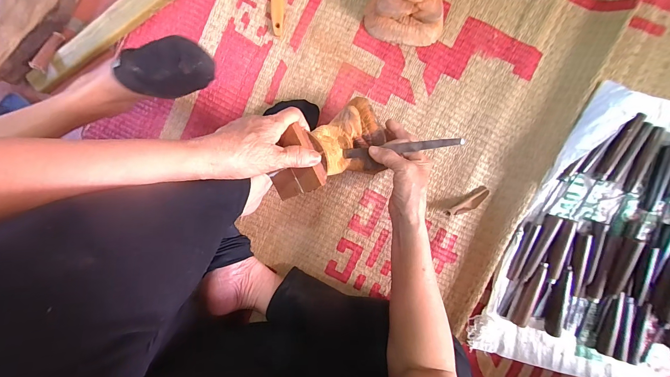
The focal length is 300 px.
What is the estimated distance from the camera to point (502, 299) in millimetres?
508

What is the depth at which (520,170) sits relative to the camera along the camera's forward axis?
48.7 cm

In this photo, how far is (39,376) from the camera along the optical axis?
0.129m

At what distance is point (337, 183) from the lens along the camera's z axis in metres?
0.518

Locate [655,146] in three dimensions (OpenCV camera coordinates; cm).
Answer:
(48.2, -6.3, 45.5)

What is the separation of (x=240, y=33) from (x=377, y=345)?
54.7 centimetres

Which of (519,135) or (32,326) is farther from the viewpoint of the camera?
(519,135)

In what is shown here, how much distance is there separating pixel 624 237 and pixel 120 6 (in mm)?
873

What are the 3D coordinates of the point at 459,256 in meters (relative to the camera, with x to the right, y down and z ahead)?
(0.213, 0.116, 0.519)

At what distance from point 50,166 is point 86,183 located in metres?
0.022

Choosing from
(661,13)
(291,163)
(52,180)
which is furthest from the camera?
(661,13)

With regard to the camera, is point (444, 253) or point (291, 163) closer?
point (291, 163)

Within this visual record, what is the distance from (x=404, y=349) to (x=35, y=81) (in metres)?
0.700

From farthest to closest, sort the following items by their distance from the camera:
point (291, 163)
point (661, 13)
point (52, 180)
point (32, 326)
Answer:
point (661, 13), point (291, 163), point (52, 180), point (32, 326)

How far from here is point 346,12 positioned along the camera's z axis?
1.611ft

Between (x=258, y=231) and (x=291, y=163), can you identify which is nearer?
(x=291, y=163)

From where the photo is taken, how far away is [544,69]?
0.484m

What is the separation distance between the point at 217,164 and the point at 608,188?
582mm

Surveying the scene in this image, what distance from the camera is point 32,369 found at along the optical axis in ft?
0.418

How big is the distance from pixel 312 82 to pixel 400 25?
0.163 meters

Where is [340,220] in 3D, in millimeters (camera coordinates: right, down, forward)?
(9, 55, 522)

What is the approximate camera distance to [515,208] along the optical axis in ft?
1.582

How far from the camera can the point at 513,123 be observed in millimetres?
496
